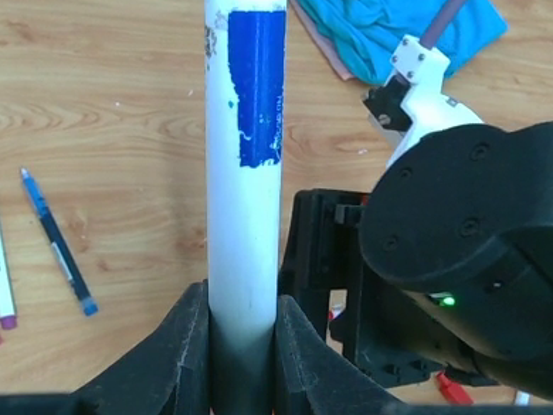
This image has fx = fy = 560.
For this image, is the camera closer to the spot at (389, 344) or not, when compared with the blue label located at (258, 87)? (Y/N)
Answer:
N.
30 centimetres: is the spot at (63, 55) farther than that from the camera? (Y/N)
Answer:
Y.
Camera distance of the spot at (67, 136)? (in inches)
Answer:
It's 17 inches away.
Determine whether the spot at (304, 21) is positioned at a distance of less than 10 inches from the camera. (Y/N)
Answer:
N.
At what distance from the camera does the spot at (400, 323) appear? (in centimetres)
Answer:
Looks like 26 centimetres.
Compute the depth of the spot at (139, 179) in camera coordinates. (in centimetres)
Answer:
It's 43 centimetres away.
